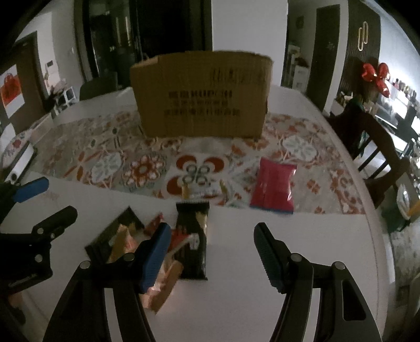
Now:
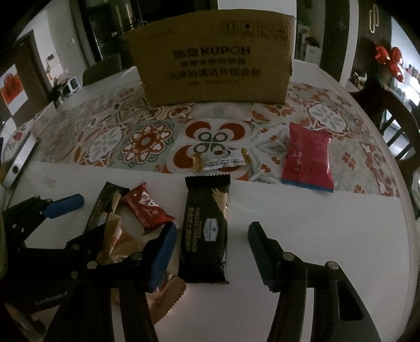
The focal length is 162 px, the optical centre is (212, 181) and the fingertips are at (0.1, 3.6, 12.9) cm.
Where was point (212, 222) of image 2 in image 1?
[195, 236]
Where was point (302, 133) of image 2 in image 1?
[270, 167]
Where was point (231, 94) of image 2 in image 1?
[215, 130]
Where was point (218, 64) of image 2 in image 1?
[205, 105]
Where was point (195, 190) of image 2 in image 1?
[183, 213]
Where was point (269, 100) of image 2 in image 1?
[248, 135]
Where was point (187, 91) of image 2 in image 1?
[178, 126]
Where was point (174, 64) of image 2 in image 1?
[168, 103]
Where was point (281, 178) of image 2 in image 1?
[249, 204]
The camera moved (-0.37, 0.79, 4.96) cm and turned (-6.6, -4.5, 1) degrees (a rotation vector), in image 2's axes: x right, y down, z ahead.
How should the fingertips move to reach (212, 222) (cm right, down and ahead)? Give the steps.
Same point in image 1: (195, 236)
Lens distortion: small
Corrected for the turn = (195, 236) rotated by (6.6, 4.5, -1) degrees = (209, 216)
Parallax in y = 216 - 222 = -6 px, too small to triangulate
Depth: about 12.0 cm
Right of the camera = (x - centre x) * depth / focal length = (212 - 212) * 12.0 / 162 = 0.0 cm
Down from the camera = (y - centre y) * depth / focal length = (222 - 181) * 12.0 / 162 = 3.0 cm
From the fingertips = (right, down, depth) - fingertips = (0.0, 3.0, 12.0) - (0.1, 3.6, 12.9) = (-0.1, -0.6, -0.9) cm
Is that point where the fingertips would close? yes
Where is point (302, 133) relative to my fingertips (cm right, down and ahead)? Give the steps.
Same point in image 1: (270, 167)
Lens distortion: too large to triangulate
Depth: about 15.1 cm
Right of the camera: about 9.8 cm
Down from the camera: about -5.1 cm
From the fingertips = (right, down, depth) - fingertips = (9.8, -5.1, 15.1) - (0.1, 3.6, 12.9) = (9.7, -8.7, 2.2) cm
Is that point where the fingertips would close? no
